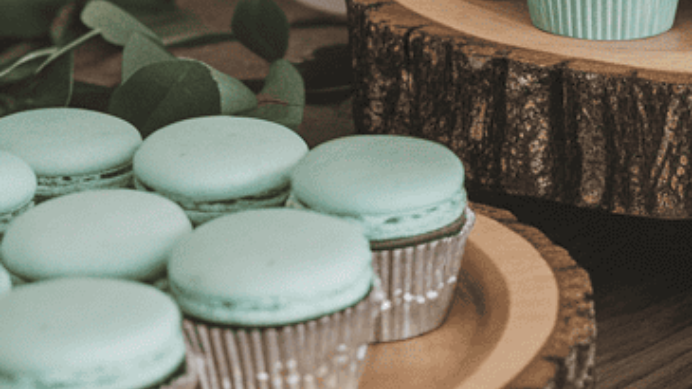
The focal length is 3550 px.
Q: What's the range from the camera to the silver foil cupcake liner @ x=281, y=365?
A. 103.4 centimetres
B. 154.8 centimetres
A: A.
